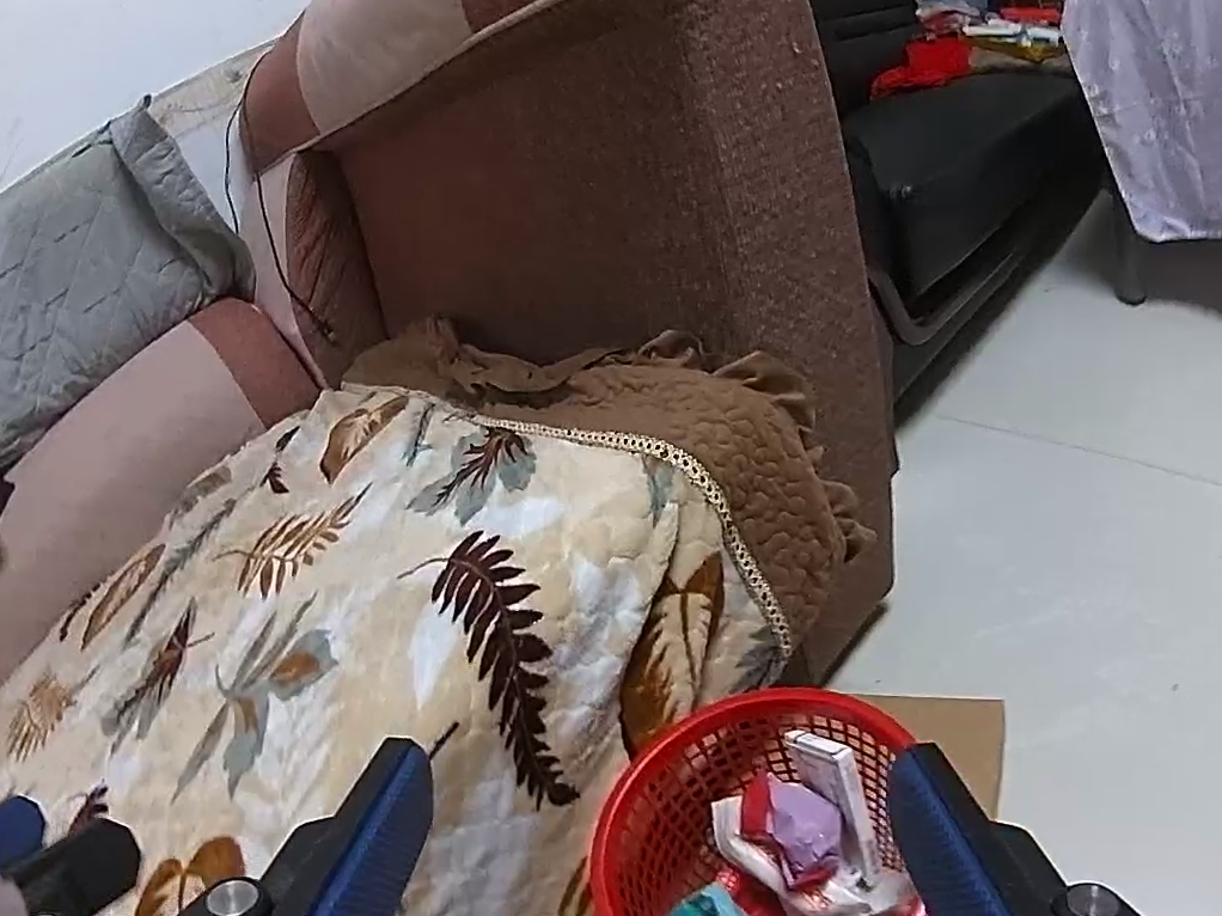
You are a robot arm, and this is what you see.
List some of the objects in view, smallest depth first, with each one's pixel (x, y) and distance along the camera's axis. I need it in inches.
- purple packet: [805, 828], 16.6 in
- white small box: [830, 768], 16.9 in

